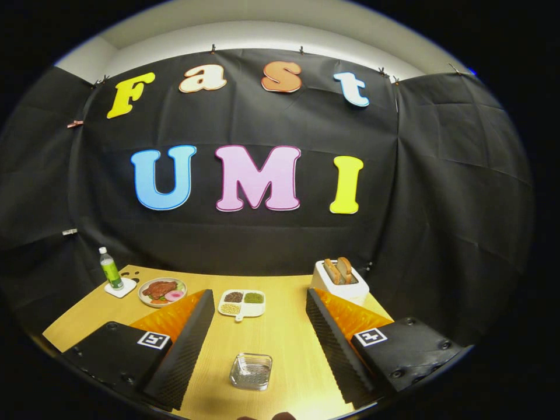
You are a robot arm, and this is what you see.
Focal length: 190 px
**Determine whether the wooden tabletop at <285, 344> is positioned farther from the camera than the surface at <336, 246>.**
No.

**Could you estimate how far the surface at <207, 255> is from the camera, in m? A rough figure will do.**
Depth: 0.83 m.

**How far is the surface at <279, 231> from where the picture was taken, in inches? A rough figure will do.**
33 in.

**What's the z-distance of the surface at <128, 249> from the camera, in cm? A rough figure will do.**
It's about 77 cm away.

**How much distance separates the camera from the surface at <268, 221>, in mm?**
Roughly 832 mm.

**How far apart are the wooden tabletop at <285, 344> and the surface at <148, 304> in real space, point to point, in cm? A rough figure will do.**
Approximately 50 cm.

